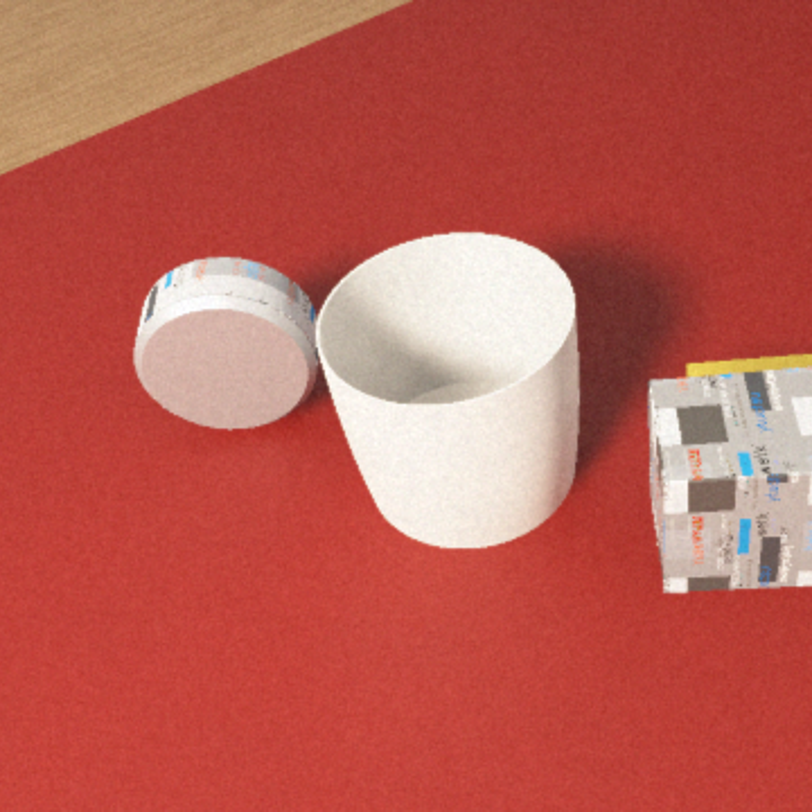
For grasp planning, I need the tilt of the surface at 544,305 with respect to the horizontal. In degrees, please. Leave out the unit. 89
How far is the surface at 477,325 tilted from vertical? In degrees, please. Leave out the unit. 3
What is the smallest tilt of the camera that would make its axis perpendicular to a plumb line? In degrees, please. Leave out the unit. 45
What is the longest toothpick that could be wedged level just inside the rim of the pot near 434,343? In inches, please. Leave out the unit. 3.9
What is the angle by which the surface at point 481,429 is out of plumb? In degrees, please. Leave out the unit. 1
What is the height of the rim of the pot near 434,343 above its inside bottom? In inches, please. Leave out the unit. 3.3
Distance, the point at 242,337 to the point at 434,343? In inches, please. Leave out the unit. 3.5
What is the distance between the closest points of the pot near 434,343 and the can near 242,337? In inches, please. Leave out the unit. 1.1
